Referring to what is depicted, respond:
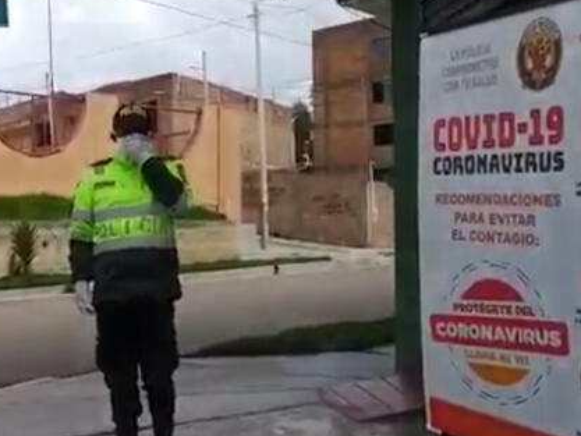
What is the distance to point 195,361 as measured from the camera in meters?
9.74

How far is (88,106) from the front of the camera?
25269 millimetres

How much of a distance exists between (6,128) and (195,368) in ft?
54.8

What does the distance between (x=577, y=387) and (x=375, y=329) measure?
741cm

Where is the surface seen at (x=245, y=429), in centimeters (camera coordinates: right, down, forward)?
(-27, 127, 634)

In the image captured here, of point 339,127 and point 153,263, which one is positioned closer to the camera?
point 153,263

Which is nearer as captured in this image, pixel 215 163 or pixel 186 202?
pixel 186 202

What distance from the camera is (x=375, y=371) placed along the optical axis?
338 inches

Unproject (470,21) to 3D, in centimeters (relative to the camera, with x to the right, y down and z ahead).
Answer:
(76, -83, 452)

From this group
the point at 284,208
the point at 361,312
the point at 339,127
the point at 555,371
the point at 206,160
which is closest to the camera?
the point at 555,371

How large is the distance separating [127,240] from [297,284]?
50.2ft

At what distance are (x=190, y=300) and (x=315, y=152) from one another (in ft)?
114

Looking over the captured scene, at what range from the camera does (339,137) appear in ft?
161

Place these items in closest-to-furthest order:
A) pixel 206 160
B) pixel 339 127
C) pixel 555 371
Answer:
1. pixel 555 371
2. pixel 206 160
3. pixel 339 127

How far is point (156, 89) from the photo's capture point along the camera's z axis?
4105 cm

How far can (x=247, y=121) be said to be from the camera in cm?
4246

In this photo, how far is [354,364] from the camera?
9.07 meters

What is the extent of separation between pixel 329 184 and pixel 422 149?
32.6 m

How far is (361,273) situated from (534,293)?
1901 cm

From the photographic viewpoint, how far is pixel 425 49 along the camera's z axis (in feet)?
15.4

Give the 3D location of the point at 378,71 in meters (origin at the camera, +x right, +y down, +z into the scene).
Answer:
(3.41, -5.70, 41.62)

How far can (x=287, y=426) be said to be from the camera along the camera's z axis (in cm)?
637
